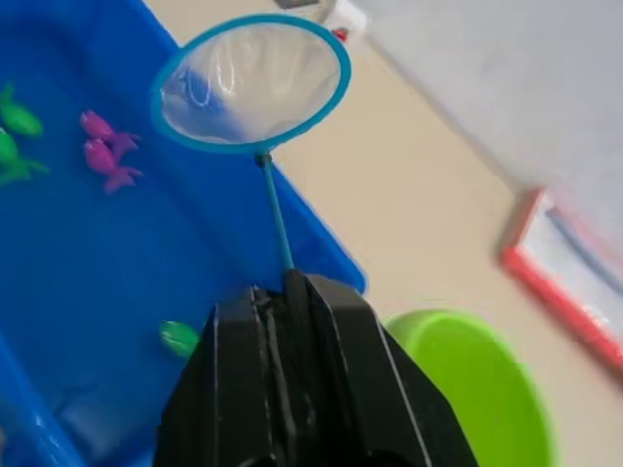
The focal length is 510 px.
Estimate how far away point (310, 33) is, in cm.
19.1
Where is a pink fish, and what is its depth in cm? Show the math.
Pixel: (95, 126)
Opposite edges: (81, 122), (131, 150)
Size in the image = √((131 - 81)² + (150 - 122)²) = 57 px
Real size ≈ 3.4 cm
Depth = focal length · real size / size in the image = 510 · 3.4 / 57 = 30.4 cm
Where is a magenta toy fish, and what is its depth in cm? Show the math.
Pixel: (102, 159)
Opposite edges: (85, 151), (128, 185)
Size in the image = √((128 - 85)² + (185 - 151)²) = 55 px
Real size ≈ 3.2 cm
Depth = focal length · real size / size in the image = 510 · 3.2 / 55 = 29.7 cm
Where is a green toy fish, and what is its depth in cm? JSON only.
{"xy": [180, 337], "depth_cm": 27.7}
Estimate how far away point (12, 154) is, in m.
0.280
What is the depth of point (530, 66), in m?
0.629
